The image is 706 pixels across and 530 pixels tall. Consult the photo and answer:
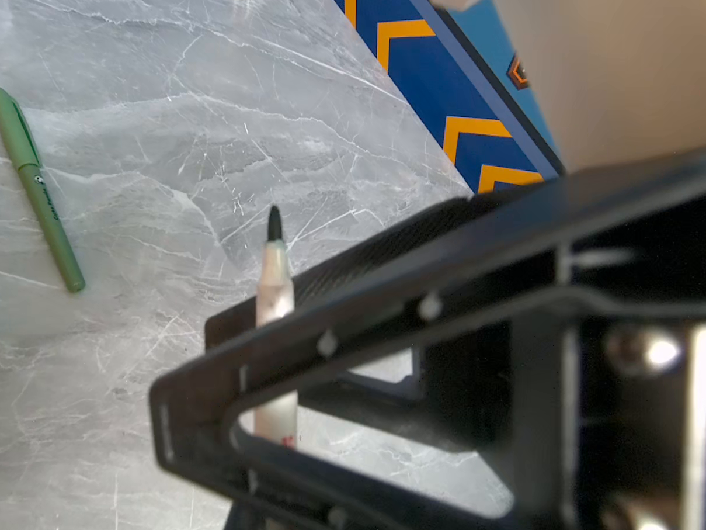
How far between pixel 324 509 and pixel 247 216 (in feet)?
0.878

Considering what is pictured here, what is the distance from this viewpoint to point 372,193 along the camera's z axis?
1.397ft

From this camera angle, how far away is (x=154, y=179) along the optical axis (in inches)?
10.70

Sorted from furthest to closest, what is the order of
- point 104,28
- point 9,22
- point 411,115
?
point 411,115
point 104,28
point 9,22

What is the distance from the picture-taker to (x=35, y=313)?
7.48 inches

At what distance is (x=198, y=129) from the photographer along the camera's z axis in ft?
1.042

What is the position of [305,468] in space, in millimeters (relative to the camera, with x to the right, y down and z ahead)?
(-9, 34, 68)

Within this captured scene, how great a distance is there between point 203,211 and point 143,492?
0.598 feet

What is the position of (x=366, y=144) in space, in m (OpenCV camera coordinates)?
(0.010, -0.125, 0.456)

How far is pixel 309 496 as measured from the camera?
0.069 meters

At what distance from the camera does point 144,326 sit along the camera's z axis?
225 millimetres

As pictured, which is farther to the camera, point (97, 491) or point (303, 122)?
point (303, 122)

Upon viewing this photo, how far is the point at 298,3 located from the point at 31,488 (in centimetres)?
53.1

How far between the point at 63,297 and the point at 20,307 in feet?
0.072

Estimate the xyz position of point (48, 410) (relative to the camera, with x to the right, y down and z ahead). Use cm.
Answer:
(-15.9, 7.2, 17.7)

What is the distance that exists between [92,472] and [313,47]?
46.1cm

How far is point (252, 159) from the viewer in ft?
1.118

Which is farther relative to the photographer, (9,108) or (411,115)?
(411,115)

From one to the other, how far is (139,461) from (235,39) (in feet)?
1.235

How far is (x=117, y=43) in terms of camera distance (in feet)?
0.990

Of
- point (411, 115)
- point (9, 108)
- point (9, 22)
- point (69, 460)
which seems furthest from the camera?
point (411, 115)

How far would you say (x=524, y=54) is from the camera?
0.085m

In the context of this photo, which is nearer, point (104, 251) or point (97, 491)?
point (97, 491)
